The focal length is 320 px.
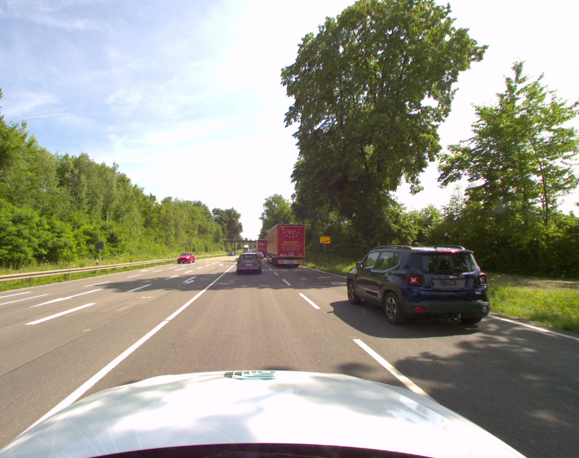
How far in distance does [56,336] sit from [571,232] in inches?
838

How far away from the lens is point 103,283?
56.3 ft

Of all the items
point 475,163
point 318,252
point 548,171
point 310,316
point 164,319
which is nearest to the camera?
point 164,319

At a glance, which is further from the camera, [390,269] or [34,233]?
[34,233]

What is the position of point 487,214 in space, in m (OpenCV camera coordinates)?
(10.50, -0.69, 19.00)

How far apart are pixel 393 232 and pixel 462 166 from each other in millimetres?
5697

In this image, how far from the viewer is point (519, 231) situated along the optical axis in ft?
52.0

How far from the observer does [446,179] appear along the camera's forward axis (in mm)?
20697

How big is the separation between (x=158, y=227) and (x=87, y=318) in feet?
240

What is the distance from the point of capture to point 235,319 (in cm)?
705

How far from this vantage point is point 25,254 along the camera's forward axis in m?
21.1

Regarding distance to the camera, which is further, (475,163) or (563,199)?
(475,163)

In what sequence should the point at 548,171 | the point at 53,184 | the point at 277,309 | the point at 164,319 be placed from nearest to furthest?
1. the point at 164,319
2. the point at 277,309
3. the point at 548,171
4. the point at 53,184

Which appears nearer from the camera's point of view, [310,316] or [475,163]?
[310,316]

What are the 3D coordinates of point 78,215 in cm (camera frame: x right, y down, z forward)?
(-2583, -166, 3573)

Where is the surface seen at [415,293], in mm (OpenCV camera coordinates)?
(2237, 1165, 6087)

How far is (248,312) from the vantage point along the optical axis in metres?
7.89

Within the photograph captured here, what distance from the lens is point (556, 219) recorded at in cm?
1669

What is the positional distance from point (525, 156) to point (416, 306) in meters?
13.2

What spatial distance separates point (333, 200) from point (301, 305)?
58.2 feet

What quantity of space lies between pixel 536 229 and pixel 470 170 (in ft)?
14.5

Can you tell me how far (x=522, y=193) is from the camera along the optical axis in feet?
64.1

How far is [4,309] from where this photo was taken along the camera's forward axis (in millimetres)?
8687
